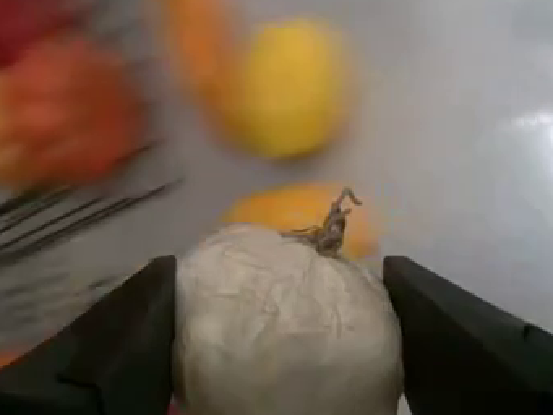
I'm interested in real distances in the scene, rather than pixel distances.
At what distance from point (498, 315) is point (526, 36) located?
0.208 metres

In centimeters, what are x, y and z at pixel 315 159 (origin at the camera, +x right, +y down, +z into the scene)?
(2.0, -2.6, 28.1)

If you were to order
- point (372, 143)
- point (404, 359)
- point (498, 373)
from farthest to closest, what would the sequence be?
point (372, 143) > point (404, 359) > point (498, 373)

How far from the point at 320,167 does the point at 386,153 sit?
0.115ft

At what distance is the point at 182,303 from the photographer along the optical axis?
0.093 metres

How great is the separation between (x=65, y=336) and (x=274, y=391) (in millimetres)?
36

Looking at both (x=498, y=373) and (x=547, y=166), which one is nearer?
(x=498, y=373)

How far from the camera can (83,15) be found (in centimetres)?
35.7

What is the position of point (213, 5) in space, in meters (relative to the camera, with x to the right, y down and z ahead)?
(-0.037, -0.116, 0.295)

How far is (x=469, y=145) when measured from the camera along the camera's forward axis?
253 millimetres

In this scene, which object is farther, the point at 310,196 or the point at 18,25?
the point at 18,25

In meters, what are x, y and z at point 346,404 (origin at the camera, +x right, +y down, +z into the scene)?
(0.011, 0.033, 0.089)

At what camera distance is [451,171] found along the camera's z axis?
25.5 centimetres

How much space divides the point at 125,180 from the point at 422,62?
189 mm

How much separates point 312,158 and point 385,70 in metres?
0.058

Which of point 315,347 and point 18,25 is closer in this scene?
point 315,347

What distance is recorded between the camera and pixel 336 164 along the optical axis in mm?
276

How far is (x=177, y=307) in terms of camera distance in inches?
3.69

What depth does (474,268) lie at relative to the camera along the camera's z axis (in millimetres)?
247

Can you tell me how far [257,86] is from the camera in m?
0.250

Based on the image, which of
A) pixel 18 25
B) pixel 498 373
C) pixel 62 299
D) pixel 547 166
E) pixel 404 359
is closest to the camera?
pixel 498 373

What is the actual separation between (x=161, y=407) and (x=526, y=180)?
205 mm

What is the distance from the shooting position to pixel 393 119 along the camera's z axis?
10.52 inches
